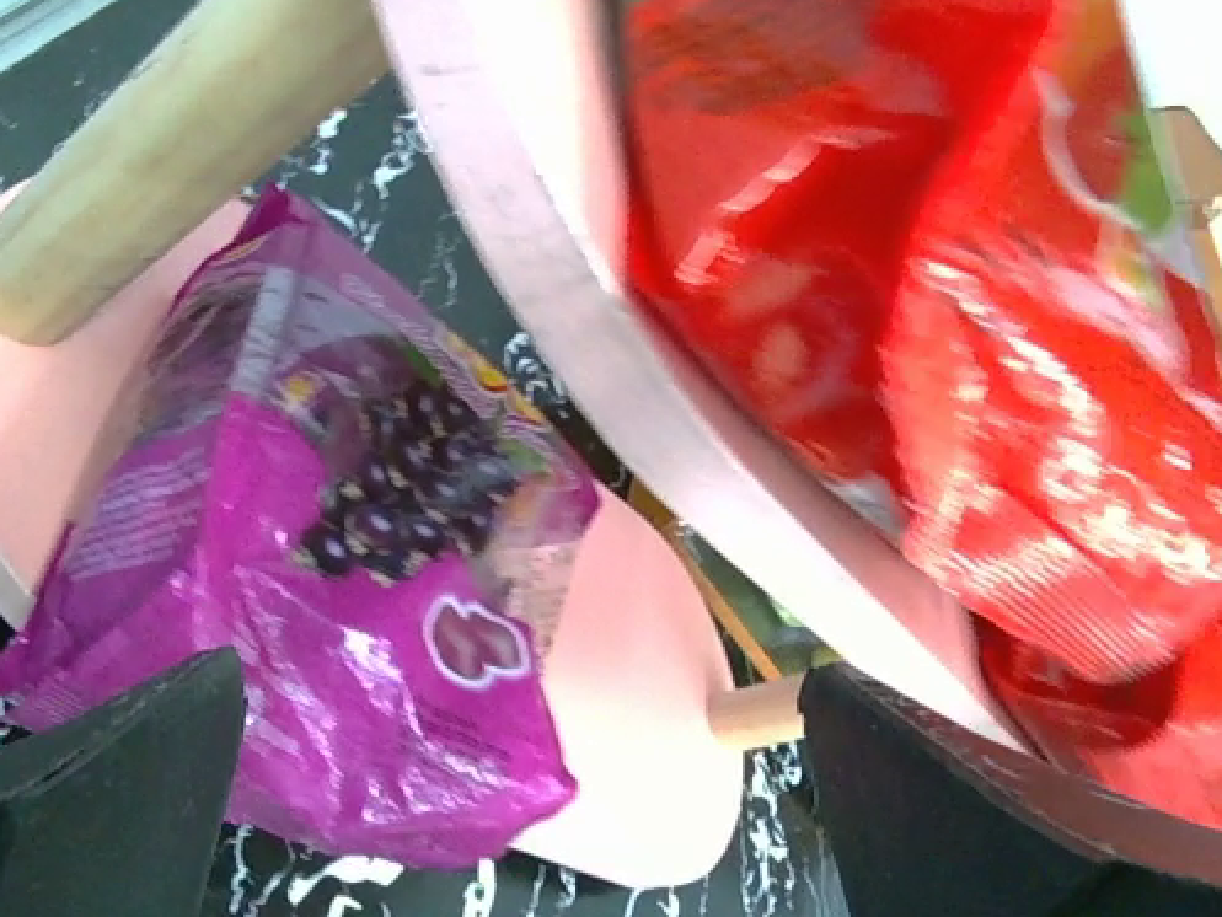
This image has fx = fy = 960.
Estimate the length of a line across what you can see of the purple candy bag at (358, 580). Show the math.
Actual size ≈ 13.9 cm
Endpoints: (238, 821), (472, 353)
Size in the image = √((472 − 238)² + (821 − 353)²) = 523 px
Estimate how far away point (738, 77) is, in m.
0.136
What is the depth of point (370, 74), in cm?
17.8
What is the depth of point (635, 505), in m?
0.528
